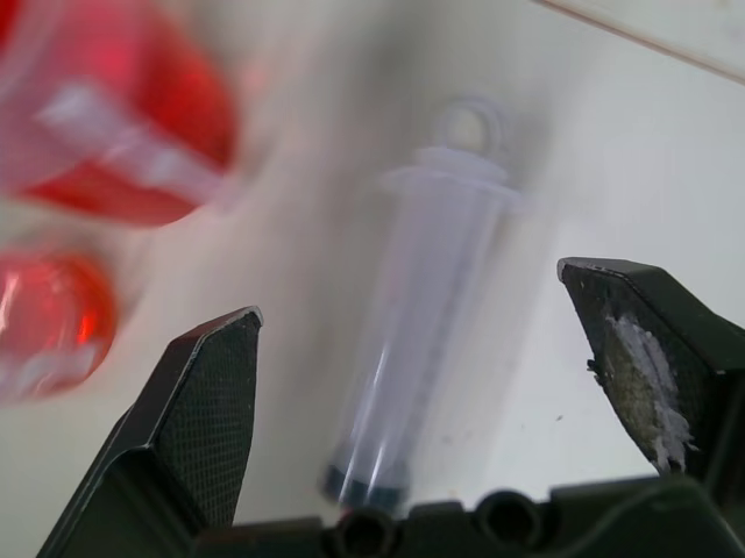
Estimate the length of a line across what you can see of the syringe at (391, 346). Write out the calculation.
True size ≈ 15.9 cm
Edges: (334, 499), (484, 100)
Apparent size = √((484 − 334)² + (499 − 100)²) = 426 px
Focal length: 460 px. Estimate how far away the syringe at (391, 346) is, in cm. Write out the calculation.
Distance = focal length × true size ÷ apparent size = 460 × 15.9 ÷ 426 = 17.2 cm
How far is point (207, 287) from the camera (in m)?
0.185
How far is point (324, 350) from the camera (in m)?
0.171
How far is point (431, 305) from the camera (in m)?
0.168
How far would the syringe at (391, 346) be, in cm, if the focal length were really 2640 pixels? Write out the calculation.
Distance = focal length × true size ÷ apparent size = 2640 × 15.9 ÷ 426 = 98.5 cm
